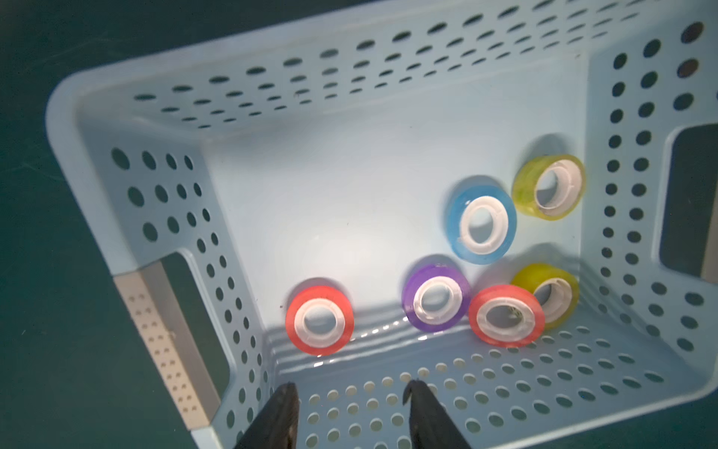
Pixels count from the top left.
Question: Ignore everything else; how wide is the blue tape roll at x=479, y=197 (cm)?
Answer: 5.2 cm

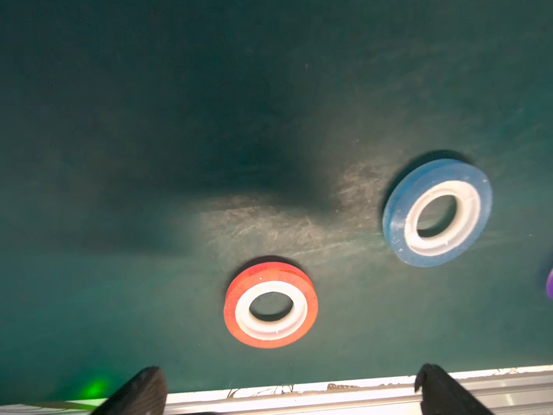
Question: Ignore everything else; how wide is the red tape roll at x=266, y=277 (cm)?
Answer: 5.2 cm

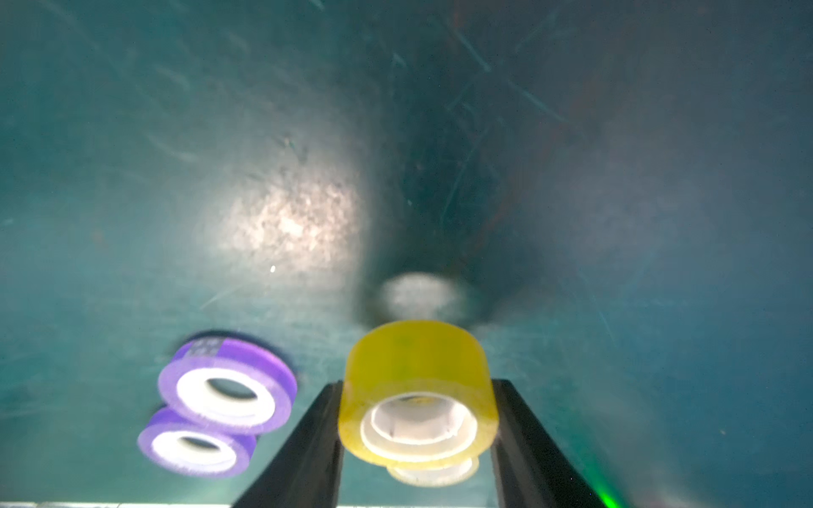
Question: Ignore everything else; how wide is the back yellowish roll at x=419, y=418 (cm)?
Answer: 4.3 cm

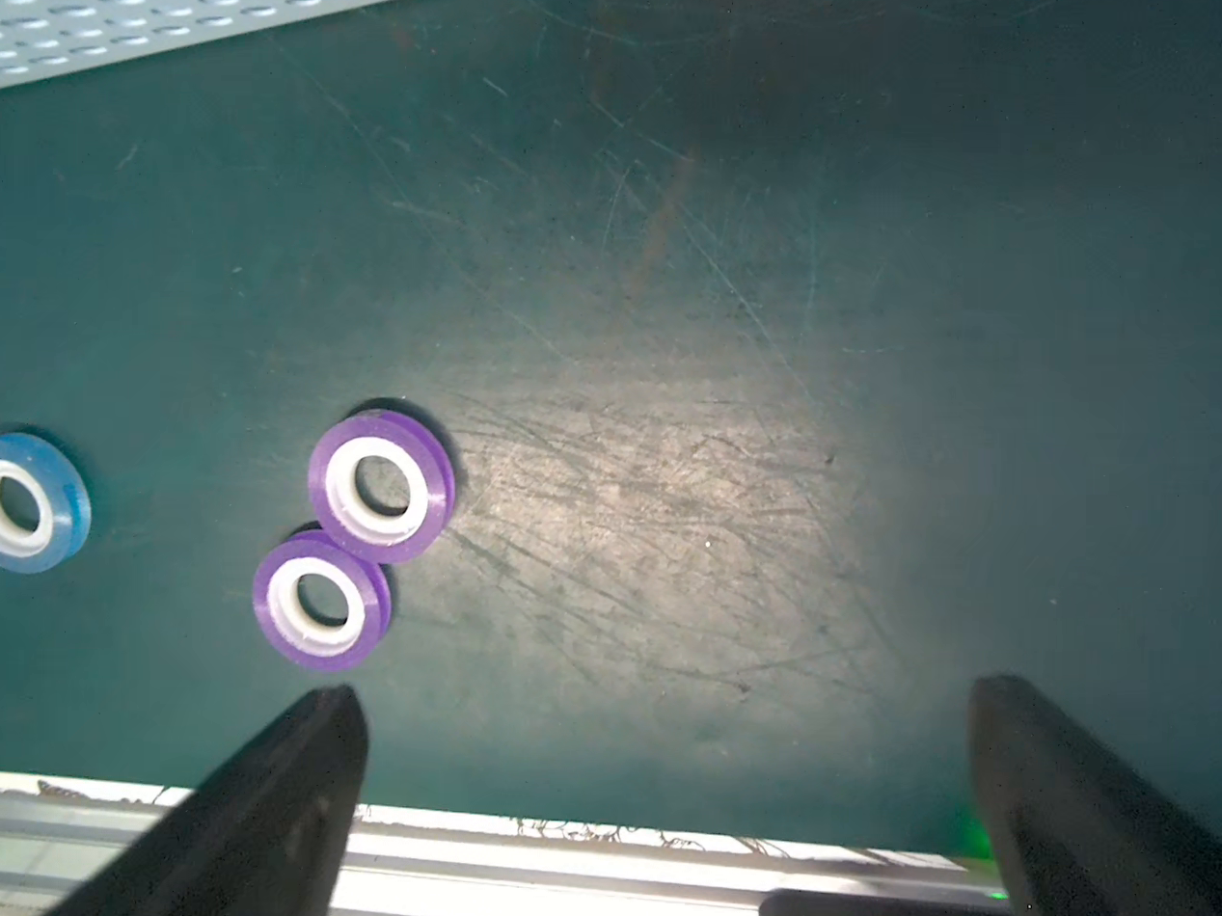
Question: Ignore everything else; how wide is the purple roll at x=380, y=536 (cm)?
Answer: 5.4 cm

